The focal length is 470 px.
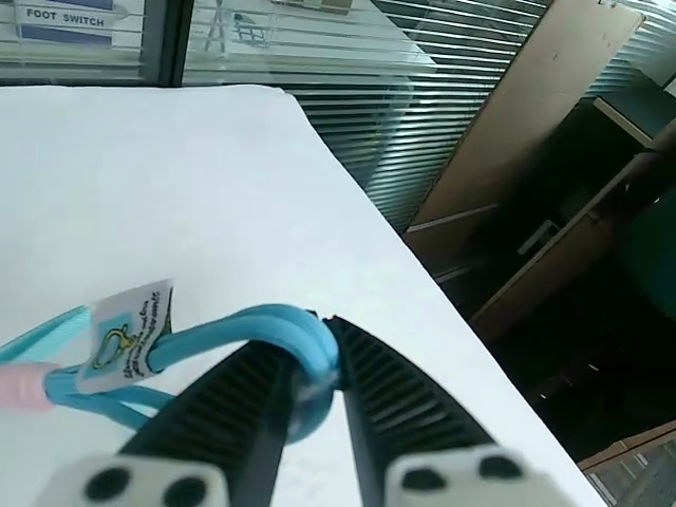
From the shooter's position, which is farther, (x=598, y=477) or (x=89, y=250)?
(x=598, y=477)

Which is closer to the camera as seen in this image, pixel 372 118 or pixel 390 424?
pixel 390 424

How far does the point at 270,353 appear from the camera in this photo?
11.9cm

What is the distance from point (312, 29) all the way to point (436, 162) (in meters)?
0.558

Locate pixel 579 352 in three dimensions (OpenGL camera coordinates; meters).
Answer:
(0.545, -0.233, -1.125)

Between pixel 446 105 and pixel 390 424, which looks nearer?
pixel 390 424

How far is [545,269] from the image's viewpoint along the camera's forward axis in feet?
4.150

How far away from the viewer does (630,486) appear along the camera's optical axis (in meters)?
1.522

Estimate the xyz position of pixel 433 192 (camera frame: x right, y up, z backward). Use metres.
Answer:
(0.240, 0.169, -1.329)

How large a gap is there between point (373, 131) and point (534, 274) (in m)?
0.603

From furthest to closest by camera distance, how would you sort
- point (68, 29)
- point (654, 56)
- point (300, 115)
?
point (654, 56) → point (300, 115) → point (68, 29)

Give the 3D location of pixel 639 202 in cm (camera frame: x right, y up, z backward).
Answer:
(68.0, 11.9, -111.4)

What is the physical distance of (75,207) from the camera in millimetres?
503

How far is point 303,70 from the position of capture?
83.3 cm

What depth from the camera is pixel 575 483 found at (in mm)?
513

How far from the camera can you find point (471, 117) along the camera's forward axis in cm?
114.9

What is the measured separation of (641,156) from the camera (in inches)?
39.67

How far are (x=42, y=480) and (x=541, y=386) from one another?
3.820 ft

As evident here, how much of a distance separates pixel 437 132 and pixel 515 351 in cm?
59.8

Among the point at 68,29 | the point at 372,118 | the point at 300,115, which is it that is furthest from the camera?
the point at 372,118

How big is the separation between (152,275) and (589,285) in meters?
0.931

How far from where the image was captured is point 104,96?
633 millimetres

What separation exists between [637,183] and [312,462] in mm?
996
